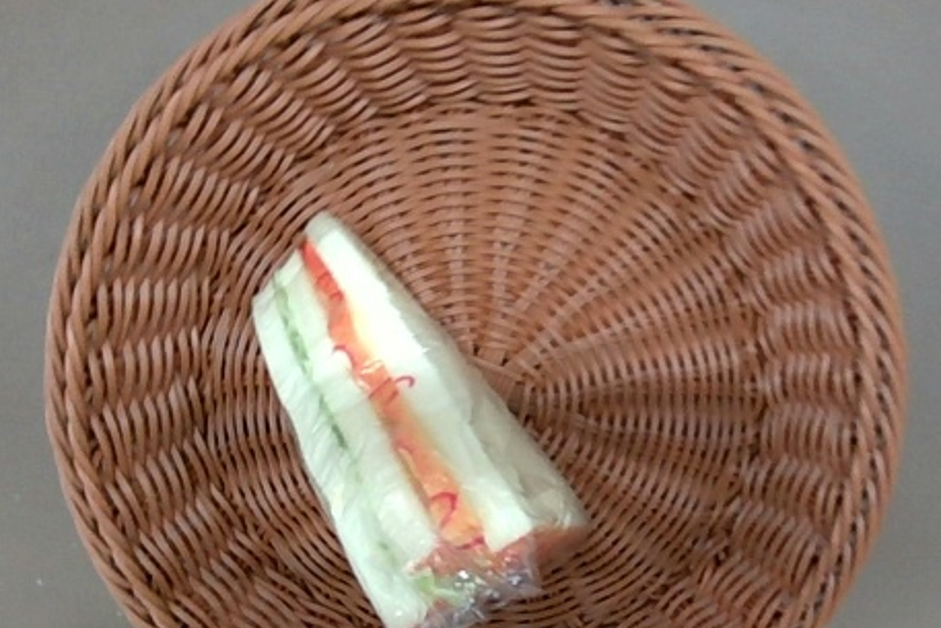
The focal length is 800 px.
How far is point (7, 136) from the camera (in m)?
0.308
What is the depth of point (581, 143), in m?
0.293
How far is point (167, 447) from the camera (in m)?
0.305
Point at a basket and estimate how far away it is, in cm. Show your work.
Pixel: (725, 192)
Edge pixels: (128, 614), (823, 128)
Size in pixels = sqrt((823 - 128)**2 + (614 - 128)**2) = 848 px
True size ~ 29.2 cm
Depth = focal length * true size / size in pixels = 800 * 29.2 / 848 = 27.5 cm
